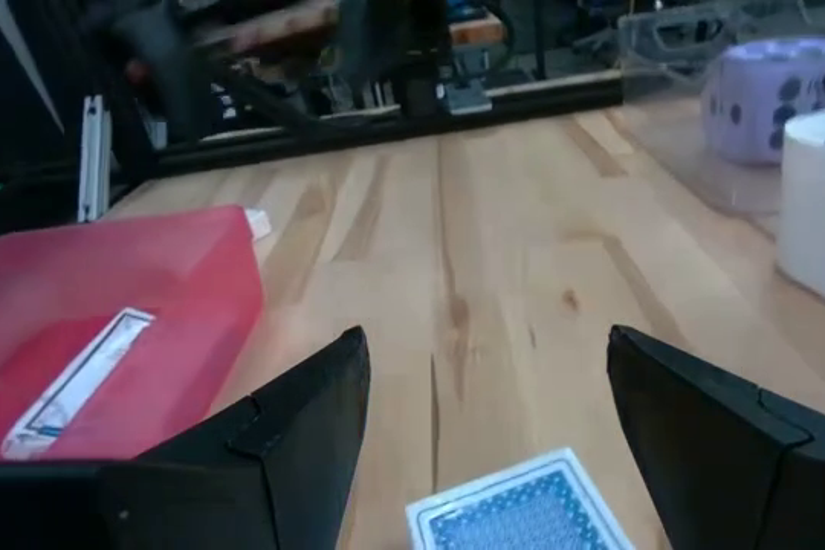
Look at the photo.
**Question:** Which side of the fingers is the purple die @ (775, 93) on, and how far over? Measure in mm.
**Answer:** 225 to the right

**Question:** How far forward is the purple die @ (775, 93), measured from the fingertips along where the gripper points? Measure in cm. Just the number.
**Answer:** 29.0

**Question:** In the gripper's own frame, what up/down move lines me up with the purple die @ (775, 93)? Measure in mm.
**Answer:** 52 up

